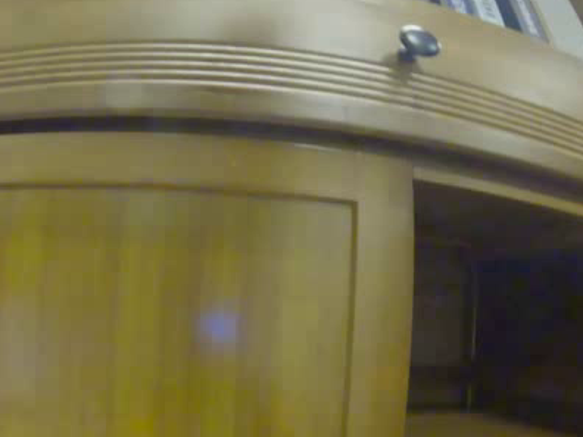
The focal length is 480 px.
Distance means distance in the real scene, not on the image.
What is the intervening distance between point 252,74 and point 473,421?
0.505m

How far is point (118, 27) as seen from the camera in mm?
279

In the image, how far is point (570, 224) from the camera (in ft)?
1.199

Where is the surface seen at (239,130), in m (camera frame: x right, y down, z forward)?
(-0.029, -0.059, 0.268)

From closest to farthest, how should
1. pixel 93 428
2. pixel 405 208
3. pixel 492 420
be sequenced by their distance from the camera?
pixel 93 428 < pixel 405 208 < pixel 492 420

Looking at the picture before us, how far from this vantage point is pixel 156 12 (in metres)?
0.290

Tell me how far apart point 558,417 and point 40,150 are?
58.1 centimetres

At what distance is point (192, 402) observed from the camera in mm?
205

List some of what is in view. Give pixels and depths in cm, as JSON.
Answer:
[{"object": "shoe cabinet", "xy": [302, 83], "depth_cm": 28.5}]

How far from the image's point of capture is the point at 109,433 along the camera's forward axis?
0.192 meters

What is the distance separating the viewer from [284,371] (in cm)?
21.8

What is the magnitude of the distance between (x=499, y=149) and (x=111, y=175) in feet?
0.806

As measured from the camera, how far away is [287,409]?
8.36 inches

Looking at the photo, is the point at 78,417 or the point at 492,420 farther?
the point at 492,420

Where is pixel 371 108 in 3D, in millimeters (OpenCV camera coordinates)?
(49, -81, 288)

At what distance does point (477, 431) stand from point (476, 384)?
0.196 metres

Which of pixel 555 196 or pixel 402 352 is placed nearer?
pixel 402 352

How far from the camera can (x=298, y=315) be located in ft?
0.749
